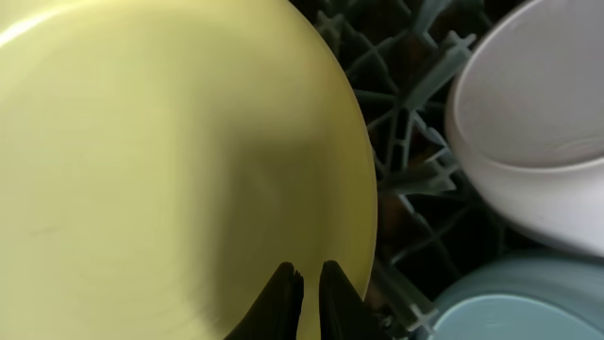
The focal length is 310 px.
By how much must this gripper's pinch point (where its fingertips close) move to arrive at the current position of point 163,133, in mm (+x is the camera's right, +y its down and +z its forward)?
(-60, -50, 37)

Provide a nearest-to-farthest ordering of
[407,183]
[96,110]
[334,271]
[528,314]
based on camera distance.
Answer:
[334,271] < [528,314] < [96,110] < [407,183]

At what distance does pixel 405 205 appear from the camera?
19.4 cm

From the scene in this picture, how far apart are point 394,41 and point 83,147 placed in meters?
0.18

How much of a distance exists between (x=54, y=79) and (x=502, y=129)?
19.3 centimetres

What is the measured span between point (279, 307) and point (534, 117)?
0.12 metres

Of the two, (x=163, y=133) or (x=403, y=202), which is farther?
(x=403, y=202)

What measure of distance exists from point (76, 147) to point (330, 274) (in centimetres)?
12.1

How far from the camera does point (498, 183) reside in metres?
0.13

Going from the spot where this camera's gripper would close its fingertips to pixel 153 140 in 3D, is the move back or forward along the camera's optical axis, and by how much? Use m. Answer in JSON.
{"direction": "forward", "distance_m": 0.037}

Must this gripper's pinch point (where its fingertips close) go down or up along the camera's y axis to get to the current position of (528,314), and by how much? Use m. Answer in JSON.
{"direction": "down", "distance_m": 0.019}

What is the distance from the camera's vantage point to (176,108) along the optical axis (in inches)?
5.19

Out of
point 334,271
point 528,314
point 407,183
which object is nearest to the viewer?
point 334,271

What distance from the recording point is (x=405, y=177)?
0.19 metres

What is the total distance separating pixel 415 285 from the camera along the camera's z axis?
19.1 cm

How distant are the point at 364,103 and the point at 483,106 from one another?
7.1 centimetres

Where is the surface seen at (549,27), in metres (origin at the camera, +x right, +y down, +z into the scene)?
(0.100, -0.058, 0.124)

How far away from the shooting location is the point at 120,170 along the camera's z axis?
0.13 m

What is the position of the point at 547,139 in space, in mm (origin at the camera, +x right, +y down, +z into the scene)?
(91, -12, 113)

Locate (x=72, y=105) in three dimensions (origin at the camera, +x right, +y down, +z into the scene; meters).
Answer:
(-0.101, -0.028, 0.131)

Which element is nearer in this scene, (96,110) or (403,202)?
(96,110)

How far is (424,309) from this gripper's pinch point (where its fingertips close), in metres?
0.05

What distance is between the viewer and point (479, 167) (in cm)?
13.3

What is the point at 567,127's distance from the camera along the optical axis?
0.357 feet

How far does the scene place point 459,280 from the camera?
0.14 metres

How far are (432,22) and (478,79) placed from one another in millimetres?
75
